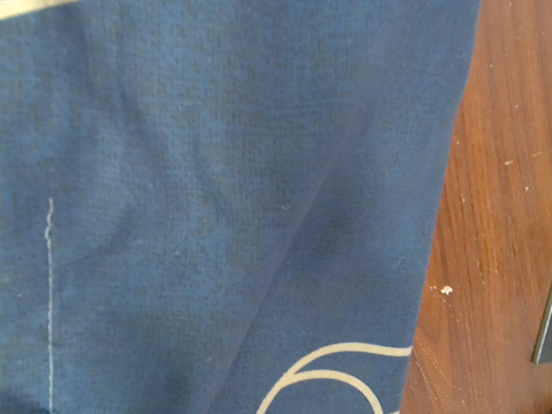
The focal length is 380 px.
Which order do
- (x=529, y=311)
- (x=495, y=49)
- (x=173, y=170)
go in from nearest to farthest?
(x=173, y=170)
(x=495, y=49)
(x=529, y=311)

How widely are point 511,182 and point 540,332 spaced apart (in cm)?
14.4

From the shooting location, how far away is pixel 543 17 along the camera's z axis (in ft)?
0.937

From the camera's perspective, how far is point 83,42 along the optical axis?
0.109 m

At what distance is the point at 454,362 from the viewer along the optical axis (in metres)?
0.297

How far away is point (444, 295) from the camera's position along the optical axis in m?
0.277

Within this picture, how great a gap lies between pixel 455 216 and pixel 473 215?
0.72 inches

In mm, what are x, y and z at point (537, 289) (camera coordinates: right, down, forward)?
(207, 65, 344)

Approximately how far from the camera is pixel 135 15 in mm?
111

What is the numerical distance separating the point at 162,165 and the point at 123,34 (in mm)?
38

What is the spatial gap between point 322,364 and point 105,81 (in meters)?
0.178

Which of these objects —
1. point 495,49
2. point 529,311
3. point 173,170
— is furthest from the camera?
point 529,311

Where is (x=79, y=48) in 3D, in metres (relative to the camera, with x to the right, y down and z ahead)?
(-0.059, -0.045, 0.109)

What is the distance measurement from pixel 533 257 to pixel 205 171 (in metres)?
0.307

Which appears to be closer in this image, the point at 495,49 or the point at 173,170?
the point at 173,170

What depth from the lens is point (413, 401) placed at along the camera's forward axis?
0.276m

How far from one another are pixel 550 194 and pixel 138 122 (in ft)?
1.074

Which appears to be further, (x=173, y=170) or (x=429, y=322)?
(x=429, y=322)

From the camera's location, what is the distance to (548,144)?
0.314 metres

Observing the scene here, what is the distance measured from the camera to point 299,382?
212 millimetres

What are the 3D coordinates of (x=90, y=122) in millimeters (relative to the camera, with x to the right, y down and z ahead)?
(-59, -25, 114)

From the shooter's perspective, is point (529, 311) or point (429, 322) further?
point (529, 311)

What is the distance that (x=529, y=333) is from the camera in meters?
0.348
